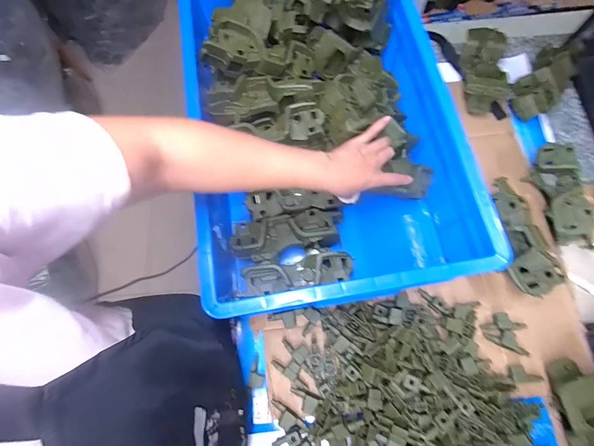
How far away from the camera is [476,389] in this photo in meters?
0.46

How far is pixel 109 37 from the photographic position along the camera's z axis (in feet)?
5.00

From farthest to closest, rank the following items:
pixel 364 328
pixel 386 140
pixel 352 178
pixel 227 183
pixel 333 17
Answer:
pixel 333 17 → pixel 364 328 → pixel 386 140 → pixel 352 178 → pixel 227 183

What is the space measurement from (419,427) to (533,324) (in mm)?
256

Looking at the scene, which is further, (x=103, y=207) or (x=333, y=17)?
(x=333, y=17)

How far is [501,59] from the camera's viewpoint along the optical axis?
0.69 m

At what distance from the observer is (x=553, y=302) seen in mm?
530

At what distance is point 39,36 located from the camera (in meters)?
1.09

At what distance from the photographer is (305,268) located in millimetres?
510

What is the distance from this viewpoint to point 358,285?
406 mm

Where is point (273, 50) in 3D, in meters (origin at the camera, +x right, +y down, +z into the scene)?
(-0.039, -0.288, 0.537)

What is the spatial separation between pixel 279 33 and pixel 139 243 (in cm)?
72.7

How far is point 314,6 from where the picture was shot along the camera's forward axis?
524mm

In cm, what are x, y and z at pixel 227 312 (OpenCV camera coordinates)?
(-8.7, 11.1, 40.0)

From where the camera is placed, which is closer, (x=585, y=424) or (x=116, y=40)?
(x=585, y=424)

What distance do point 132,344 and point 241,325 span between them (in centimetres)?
33.2

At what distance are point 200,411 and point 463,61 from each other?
30.63 inches

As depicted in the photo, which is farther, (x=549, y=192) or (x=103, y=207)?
(x=549, y=192)

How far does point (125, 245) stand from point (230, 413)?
0.78 metres

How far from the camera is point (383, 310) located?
0.52 m

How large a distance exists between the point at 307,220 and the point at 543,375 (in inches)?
16.91

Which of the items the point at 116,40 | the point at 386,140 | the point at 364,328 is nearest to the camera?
the point at 386,140

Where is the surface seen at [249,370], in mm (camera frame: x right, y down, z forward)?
(-76, 233, 507)
